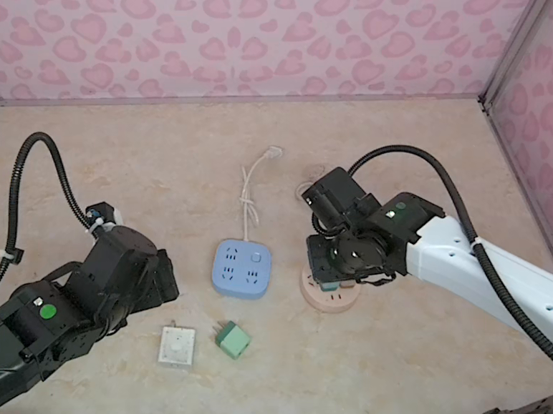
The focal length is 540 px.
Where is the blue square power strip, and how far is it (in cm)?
(243, 268), 93.5 cm
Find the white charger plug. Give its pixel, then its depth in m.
(175, 342), 0.853 m
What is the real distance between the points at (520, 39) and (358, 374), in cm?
76.1
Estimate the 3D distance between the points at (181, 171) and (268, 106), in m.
0.27
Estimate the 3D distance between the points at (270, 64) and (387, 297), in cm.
54.7
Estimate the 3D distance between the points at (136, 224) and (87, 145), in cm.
23.5
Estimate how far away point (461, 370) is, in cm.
84.8
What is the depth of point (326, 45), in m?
1.16
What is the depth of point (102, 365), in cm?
86.2
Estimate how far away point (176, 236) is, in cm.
100.9
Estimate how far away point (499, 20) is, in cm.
110.6
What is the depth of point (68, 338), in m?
0.52
